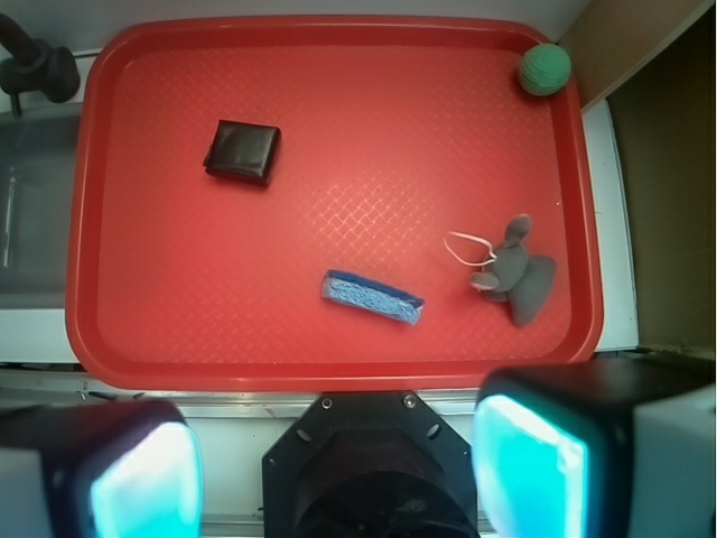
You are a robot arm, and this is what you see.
Measure how far point (510, 260) and point (220, 174) are from each other.
1. 24.7 cm
2. 14.3 cm
1
How far away does the gray animal at pixel (519, 270) sit from the point where this was shot?
1. 41.6 cm
2. 28.9 cm
3. 20.1 cm
2
Are the camera and point (158, 271) separated by more than 59 cm?
1. Yes
2. No
2
I'd like the distance from the camera to point (250, 211).
1. 10.6 cm
2. 31.1 cm
3. 21.8 cm
4. 15.2 cm
2
What's the 3D distance the gray animal at pixel (519, 270) to point (158, 271)?
1. 131.9 cm
2. 80.1 cm
3. 48.6 cm
4. 29.5 cm
4
How far is point (121, 34) from where the picture was taken?
1. 31.5 cm
2. 18.5 cm
3. 53.8 cm
1
